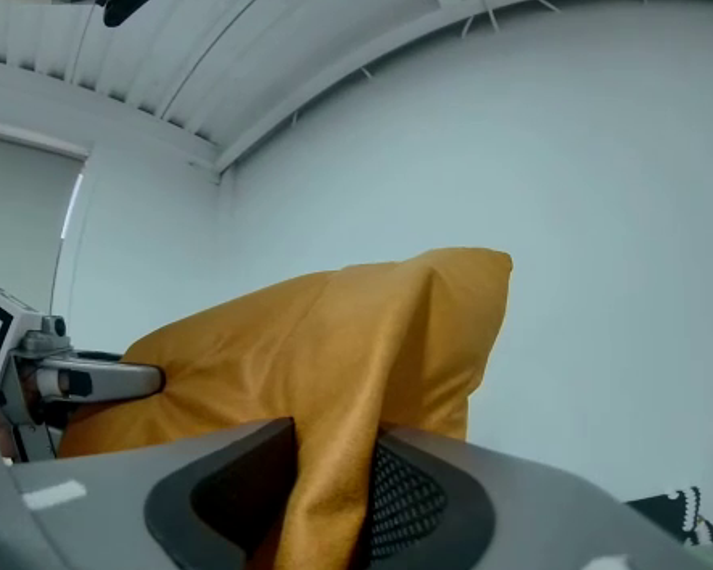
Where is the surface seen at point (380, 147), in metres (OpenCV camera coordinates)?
(0.138, -0.715, 1.194)

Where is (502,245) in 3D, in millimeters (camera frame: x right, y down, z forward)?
(555, -152, 869)

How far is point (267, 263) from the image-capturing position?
4.643 feet

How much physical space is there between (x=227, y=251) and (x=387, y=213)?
3.995 ft

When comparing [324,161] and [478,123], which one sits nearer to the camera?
[478,123]

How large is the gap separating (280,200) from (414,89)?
1.025 meters

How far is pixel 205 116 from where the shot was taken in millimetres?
1480

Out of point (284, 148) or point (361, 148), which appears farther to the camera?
point (284, 148)

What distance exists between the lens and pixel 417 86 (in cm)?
115.7

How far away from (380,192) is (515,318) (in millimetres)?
795

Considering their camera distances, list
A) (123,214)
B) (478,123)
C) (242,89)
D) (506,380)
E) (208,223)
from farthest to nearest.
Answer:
(208,223) > (242,89) > (123,214) > (478,123) > (506,380)

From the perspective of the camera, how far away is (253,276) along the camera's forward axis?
1.461 metres

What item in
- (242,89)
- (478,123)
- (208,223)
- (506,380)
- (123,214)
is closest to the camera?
(506,380)

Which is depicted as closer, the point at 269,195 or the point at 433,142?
the point at 433,142

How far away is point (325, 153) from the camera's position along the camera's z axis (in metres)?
1.364

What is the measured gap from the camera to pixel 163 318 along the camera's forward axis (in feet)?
4.244

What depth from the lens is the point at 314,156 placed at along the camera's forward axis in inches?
55.24

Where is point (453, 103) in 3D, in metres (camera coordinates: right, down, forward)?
(0.498, -0.895, 1.047)

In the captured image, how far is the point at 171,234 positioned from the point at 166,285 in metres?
0.392

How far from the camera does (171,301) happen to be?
1.363m

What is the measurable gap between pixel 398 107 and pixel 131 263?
1.874 m

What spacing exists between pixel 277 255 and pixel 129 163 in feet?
4.481

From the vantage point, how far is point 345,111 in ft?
4.472
